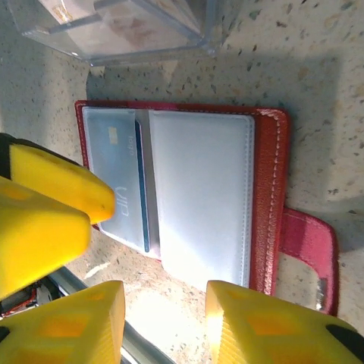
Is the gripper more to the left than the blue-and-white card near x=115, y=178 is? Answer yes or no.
no
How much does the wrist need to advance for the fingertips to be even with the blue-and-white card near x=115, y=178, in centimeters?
11.1
